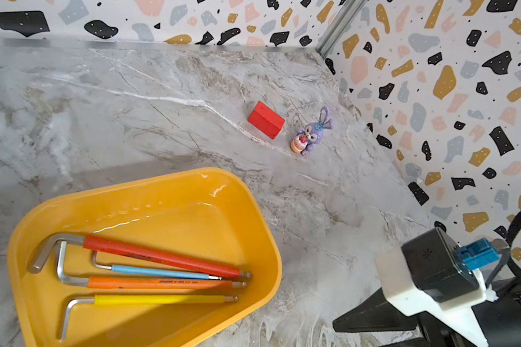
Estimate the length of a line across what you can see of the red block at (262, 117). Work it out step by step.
Real span ≈ 5.6 cm
Endpoints: (253, 110), (280, 130)
Apparent span = sqrt((280 - 253)^2 + (130 - 110)^2) = 34 px
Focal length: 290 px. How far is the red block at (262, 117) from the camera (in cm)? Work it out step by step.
Depth = focal length * real span / apparent span = 290 * 5.6 / 34 = 47.8 cm
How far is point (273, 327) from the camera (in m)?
0.370
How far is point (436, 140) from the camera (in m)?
0.667
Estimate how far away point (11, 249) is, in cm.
23.1
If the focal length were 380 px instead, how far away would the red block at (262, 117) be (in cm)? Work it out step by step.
Depth = focal length * real span / apparent span = 380 * 5.6 / 34 = 62.6 cm
